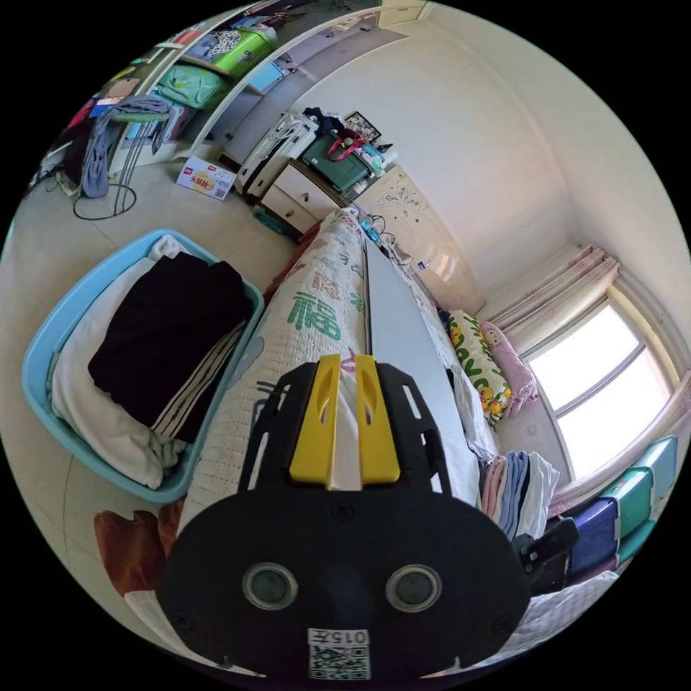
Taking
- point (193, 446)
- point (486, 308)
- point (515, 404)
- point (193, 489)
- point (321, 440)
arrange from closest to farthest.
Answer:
1. point (321, 440)
2. point (193, 489)
3. point (193, 446)
4. point (515, 404)
5. point (486, 308)

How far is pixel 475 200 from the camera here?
1385 mm

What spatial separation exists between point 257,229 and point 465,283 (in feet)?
7.132

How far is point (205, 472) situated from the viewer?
0.422 ft

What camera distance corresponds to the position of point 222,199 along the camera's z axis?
96.2cm

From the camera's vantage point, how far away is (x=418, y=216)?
5.126 feet

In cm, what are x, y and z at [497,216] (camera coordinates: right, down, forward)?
(154.5, -140.3, 144.6)

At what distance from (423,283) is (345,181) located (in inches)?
50.50

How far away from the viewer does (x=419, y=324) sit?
805 millimetres

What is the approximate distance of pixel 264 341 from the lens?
24.2 cm

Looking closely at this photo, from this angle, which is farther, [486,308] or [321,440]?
[486,308]

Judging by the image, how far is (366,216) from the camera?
1.271 meters

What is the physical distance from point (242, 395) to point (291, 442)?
0.464ft

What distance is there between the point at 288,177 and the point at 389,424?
1.543 meters

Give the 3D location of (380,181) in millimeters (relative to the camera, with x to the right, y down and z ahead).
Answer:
(284, -1469, 1348)

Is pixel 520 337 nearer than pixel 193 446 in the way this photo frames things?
No

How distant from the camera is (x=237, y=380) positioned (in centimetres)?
20.5

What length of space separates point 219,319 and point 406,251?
1.657 meters

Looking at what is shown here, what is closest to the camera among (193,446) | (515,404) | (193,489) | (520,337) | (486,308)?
(193,489)

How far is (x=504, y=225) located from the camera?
1492 millimetres

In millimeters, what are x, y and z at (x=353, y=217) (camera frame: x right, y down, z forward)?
(42, -884, 1154)

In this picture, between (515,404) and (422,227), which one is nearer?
(515,404)

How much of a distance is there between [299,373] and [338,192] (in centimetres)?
166.6
